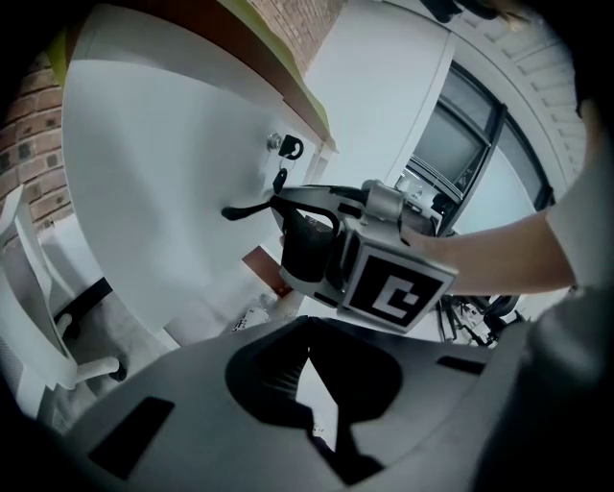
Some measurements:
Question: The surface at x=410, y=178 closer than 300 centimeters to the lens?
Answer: yep

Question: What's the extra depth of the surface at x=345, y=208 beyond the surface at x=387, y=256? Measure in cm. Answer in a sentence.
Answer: Relative to the camera, the surface at x=345, y=208 is deeper than the surface at x=387, y=256 by 6.6 centimeters.

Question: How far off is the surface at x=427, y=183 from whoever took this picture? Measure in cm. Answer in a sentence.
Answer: From where the picture was taken, the surface at x=427, y=183 is about 128.0 centimeters away.

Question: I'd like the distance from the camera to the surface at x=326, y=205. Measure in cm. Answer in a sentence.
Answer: The estimated depth of the surface at x=326, y=205 from the camera is 13.8 centimeters.

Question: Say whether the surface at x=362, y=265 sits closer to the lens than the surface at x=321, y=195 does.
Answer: yep

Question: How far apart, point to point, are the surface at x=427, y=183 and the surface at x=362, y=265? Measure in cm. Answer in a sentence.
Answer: Going straight from the surface at x=427, y=183 to the surface at x=362, y=265 covers 195.0 centimeters.

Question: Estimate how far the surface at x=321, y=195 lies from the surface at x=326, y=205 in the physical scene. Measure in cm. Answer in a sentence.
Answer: In the real scene, the surface at x=326, y=205 and the surface at x=321, y=195 are separated by 1.1 centimeters, point to point.

